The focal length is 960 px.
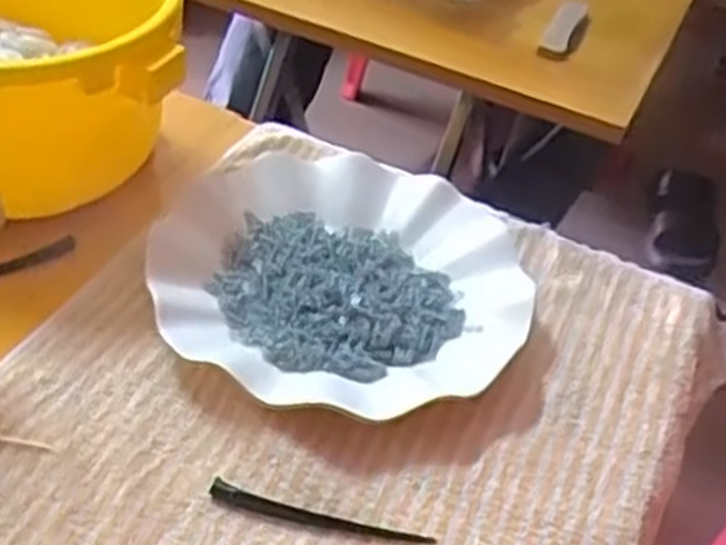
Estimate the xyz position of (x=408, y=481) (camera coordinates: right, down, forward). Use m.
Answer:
(0.019, 0.087, 0.401)

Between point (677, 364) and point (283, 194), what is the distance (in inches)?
8.70

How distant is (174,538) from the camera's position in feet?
1.197

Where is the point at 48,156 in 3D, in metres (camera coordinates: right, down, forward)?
(-0.156, -0.058, 0.472)

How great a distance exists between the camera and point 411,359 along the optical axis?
44.3 cm

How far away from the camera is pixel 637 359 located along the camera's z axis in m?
0.475

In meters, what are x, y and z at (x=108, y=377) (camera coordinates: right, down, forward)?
(-0.113, 0.047, 0.423)

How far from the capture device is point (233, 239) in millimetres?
490

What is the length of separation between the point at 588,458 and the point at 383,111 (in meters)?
1.251

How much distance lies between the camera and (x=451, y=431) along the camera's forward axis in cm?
41.4

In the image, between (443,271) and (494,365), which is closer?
(494,365)

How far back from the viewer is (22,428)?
39.3 centimetres

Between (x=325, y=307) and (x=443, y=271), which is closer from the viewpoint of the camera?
(x=325, y=307)

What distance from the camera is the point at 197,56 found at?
1257 millimetres

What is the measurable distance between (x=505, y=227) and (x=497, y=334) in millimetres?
83

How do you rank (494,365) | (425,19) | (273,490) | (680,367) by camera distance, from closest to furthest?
(273,490) < (494,365) < (680,367) < (425,19)

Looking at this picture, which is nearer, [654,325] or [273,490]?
[273,490]

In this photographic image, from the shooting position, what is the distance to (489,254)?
50.2 cm

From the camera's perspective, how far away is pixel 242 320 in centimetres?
44.9

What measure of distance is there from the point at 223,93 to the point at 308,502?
2.862ft

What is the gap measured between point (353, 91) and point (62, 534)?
4.312ft

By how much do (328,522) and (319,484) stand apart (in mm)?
19

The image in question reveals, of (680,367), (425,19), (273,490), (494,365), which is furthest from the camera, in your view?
(425,19)
